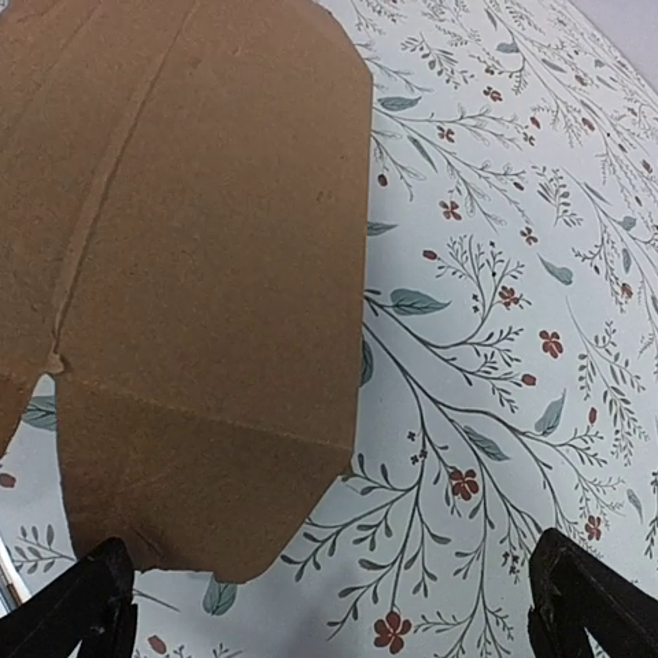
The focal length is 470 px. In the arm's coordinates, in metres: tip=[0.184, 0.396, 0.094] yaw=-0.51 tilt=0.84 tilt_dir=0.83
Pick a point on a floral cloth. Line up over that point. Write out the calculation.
Floral cloth: at (562, 325)
Spot straight below the gripper: (298, 550)
Gap right in the picture ≈ 0.161 m
Gap up in the picture ≈ 0.104 m
Picture right, in the arm's axes = (cos(yaw), sin(yaw)) = (cos(-0.51), sin(-0.51)) = (0.873, -0.488)
Picture up, in the arm's axes = (-sin(yaw), cos(yaw)) = (0.488, 0.873)
Move = gap right · picture right + gap up · picture up = 0.161 · (0.873, -0.488) + 0.104 · (0.488, 0.873) = (0.191, 0.012) m
Target = tip + move = (0.184, 0.396) + (0.191, 0.012) = (0.375, 0.408) m
Distance to move = √(0.191² + 0.012²) = 0.191 m
Lined up already (within 0.02 m)? 0.191 ≥ 0.02, so no
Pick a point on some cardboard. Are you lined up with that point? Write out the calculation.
Cardboard: at (126, 198)
Spot straight below the gripper: (298, 550)
Gap right in the picture ≈ -0.051 m
Gap up in the picture ≈ 0.078 m
Picture right, in the arm's axes = (cos(yaw), sin(yaw)) = (cos(-0.51), sin(-0.51)) = (0.873, -0.488)
Picture up, in the arm's axes = (-sin(yaw), cos(yaw)) = (0.488, 0.873)
Move = gap right · picture right + gap up · picture up = -0.051 · (0.873, -0.488) + 0.078 · (0.488, 0.873) = (-0.006, 0.093) m
Target = tip + move = (0.184, 0.396) + (-0.006, 0.093) = (0.178, 0.489) m
Distance to move = √((-0.006)² + 0.093²) = 0.093 m
Lined up (within 0.02 m)? 0.093 ≥ 0.02, so no
